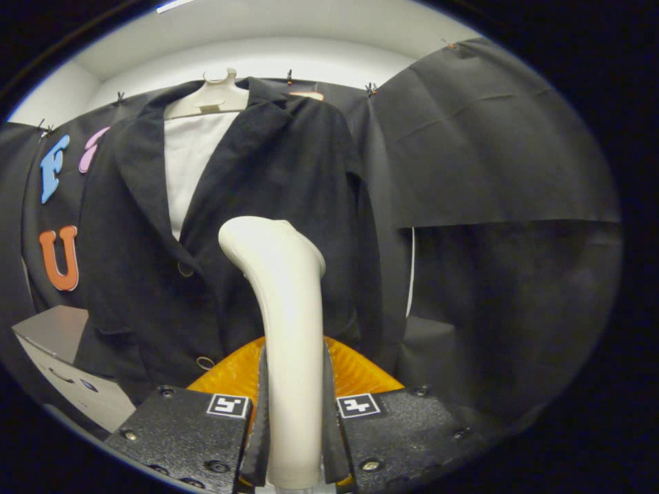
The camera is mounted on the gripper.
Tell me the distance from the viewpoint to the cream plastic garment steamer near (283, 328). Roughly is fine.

11 cm

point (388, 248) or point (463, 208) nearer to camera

point (463, 208)

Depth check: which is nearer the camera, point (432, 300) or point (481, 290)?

point (481, 290)

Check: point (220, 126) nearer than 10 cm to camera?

no

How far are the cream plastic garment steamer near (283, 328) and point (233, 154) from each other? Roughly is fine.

20 cm

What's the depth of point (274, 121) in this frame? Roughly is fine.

22 cm

